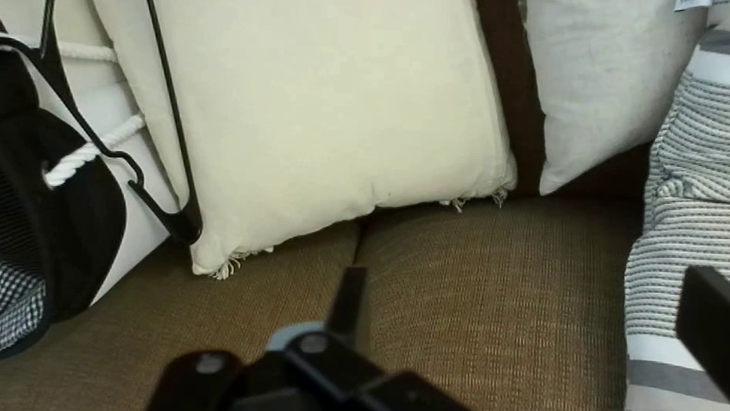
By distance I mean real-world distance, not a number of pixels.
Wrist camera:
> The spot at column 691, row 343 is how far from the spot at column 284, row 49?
Straight line: 21.8in.
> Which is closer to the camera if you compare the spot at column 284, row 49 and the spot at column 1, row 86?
The closer one is the spot at column 1, row 86.
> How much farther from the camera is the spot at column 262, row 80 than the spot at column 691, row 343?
It's 19.3in deeper.
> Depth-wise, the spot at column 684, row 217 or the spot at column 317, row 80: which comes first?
That's the spot at column 684, row 217.
